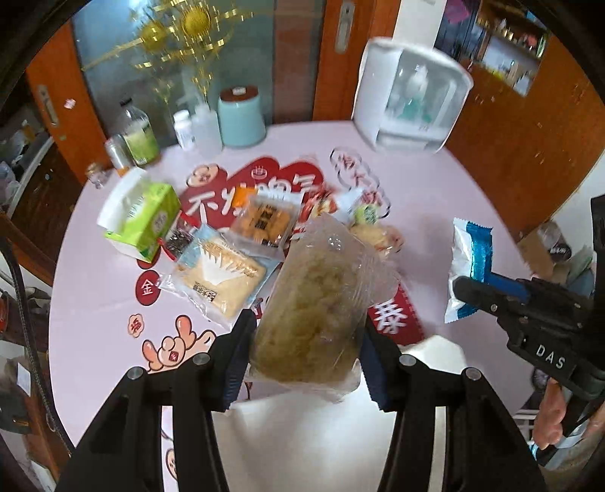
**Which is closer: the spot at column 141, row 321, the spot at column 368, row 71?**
spot at column 141, row 321

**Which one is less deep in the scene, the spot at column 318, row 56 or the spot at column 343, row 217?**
spot at column 343, row 217

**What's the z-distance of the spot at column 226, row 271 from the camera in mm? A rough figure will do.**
326

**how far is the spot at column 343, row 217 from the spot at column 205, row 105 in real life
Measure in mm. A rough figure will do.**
386

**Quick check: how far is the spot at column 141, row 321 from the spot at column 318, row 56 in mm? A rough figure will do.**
708

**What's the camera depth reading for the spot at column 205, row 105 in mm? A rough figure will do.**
393

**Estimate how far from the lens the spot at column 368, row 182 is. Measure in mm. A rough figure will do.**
477

